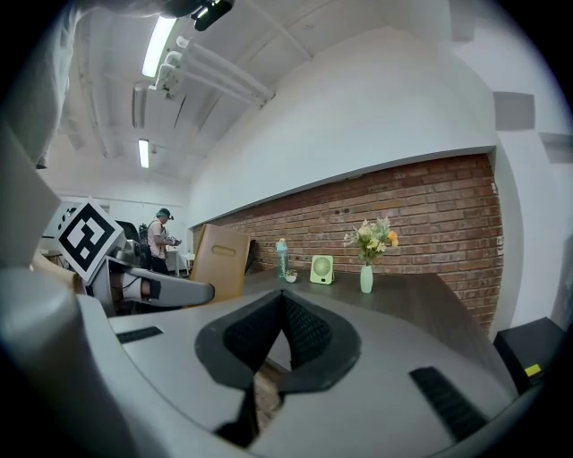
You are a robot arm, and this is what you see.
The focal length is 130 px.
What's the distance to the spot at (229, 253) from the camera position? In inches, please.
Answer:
about 7.5 in
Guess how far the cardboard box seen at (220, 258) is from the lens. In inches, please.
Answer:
about 7.1 in
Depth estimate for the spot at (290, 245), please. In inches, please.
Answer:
about 49.3 in
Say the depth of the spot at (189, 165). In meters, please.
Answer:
about 3.212 m
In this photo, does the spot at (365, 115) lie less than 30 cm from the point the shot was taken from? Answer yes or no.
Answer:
no
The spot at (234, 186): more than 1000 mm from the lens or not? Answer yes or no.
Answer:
yes
